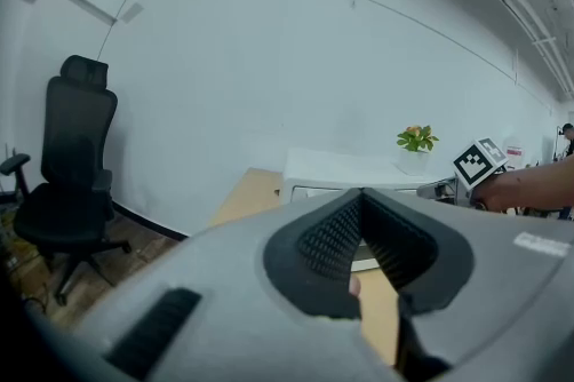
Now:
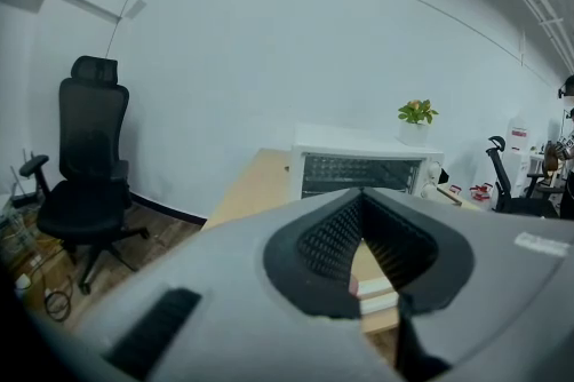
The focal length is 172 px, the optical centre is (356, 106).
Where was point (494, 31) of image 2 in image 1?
[489, 51]
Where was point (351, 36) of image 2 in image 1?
[348, 55]
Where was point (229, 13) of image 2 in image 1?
[225, 25]
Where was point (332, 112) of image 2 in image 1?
[326, 133]
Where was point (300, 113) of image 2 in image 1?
[292, 133]
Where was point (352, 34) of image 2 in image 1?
[349, 54]
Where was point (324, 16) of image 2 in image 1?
[321, 34]
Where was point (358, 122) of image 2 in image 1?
[353, 144]
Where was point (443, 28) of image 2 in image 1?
[439, 48]
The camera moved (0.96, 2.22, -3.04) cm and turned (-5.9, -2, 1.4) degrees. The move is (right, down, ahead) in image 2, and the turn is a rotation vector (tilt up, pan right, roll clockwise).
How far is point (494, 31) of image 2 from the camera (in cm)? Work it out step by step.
Match in image 1: (489, 51)
Lens distortion: too large to triangulate
Depth ~ 168.3 cm
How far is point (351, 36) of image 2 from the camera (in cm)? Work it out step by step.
Match in image 1: (348, 55)
Lens distortion: small
Without the rotation = (348, 55) rotated by (5.9, 2, -1.4) degrees = (352, 35)
Parallax in x = 352 - 351 = 1 px, too small to triangulate
Depth ~ 119.4 cm
